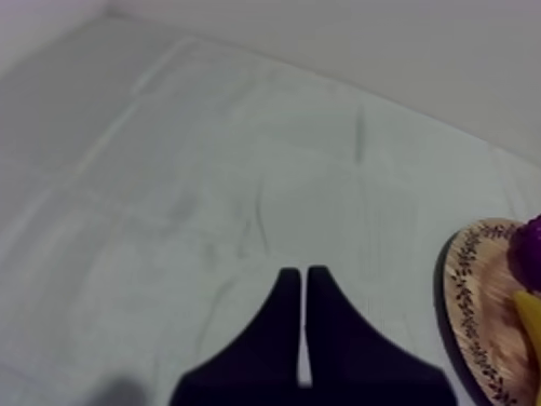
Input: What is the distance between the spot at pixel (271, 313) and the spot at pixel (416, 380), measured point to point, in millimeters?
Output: Around 43 mm
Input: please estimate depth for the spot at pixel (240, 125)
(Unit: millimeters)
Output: Around 510 mm
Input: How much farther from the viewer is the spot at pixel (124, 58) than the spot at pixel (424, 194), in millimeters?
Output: Around 75 mm
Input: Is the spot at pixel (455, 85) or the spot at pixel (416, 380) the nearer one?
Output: The spot at pixel (416, 380)
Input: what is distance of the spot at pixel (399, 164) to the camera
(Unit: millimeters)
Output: Around 529 mm
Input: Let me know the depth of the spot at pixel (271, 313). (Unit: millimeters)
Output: Around 97 mm
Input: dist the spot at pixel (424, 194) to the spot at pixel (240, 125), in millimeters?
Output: Around 244 mm
